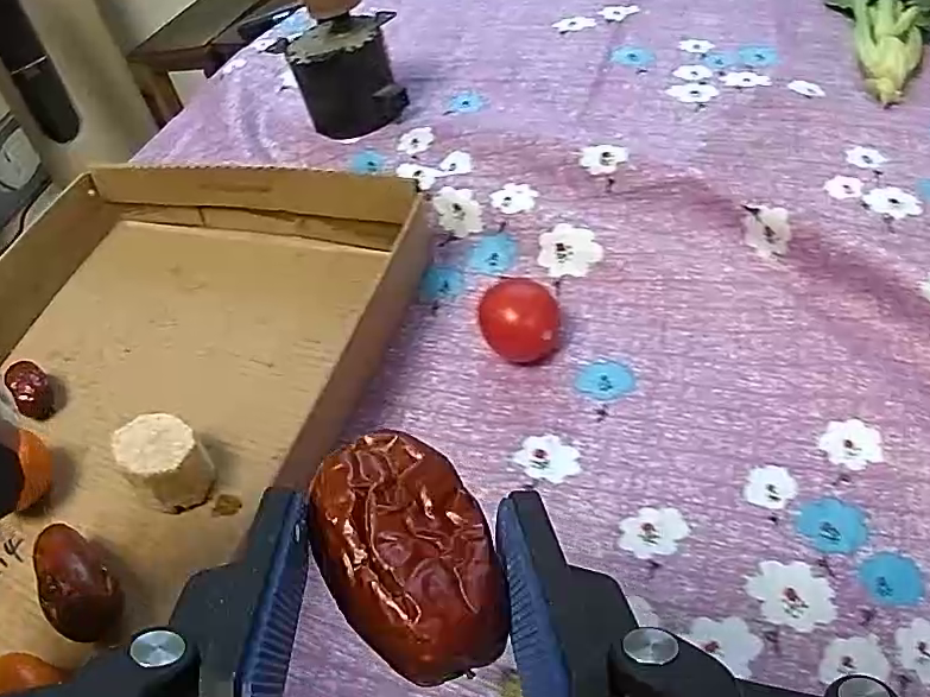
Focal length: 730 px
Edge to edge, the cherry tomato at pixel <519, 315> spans 0.03 meters.
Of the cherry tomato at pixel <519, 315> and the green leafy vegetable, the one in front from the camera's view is the cherry tomato.
